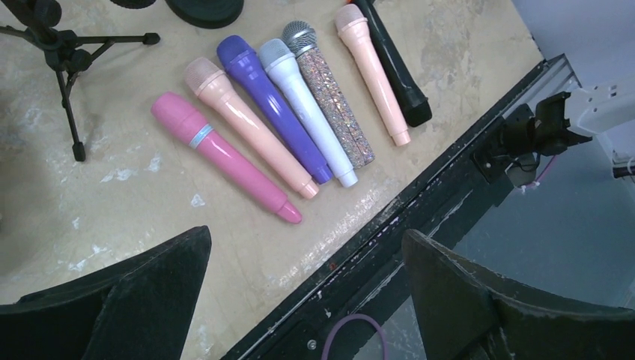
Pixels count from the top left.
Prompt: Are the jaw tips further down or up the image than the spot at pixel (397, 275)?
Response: Up.

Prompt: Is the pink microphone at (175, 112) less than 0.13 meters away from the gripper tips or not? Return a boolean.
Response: False

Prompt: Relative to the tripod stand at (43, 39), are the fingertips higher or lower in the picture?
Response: Lower.

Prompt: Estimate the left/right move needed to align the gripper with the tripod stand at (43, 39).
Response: 25.3 centimeters left.

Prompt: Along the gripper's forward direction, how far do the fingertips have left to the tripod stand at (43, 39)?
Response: 21.7 centimeters.

